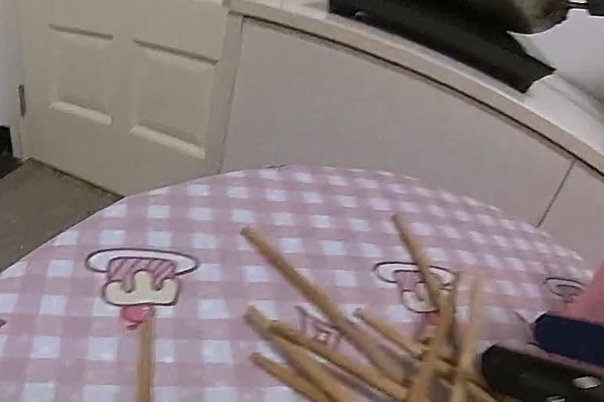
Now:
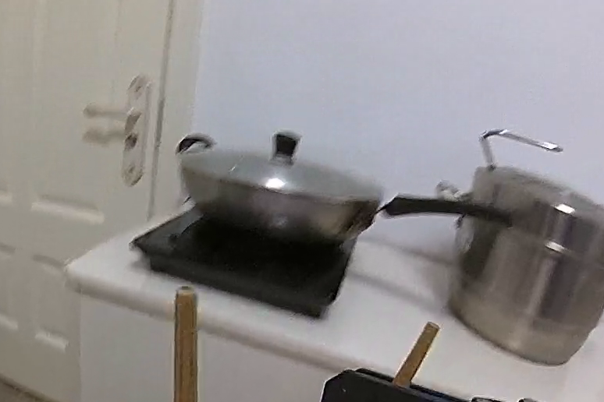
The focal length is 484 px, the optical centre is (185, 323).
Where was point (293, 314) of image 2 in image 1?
[496, 80]
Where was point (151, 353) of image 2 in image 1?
[333, 96]
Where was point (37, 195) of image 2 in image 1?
out of view
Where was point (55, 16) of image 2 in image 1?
out of view
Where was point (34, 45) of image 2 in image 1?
out of view
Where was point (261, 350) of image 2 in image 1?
[474, 104]
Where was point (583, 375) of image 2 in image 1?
out of view
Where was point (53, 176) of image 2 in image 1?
out of view
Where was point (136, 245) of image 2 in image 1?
out of view
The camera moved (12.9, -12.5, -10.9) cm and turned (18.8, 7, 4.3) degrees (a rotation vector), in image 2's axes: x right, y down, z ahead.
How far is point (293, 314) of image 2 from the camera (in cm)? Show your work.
Same point in image 1: (496, 80)
Lens distortion: too large to triangulate
Depth ~ 59.6 cm
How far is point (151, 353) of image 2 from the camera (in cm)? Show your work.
Same point in image 1: (333, 96)
Lens distortion: too large to triangulate
Depth ~ 63.1 cm
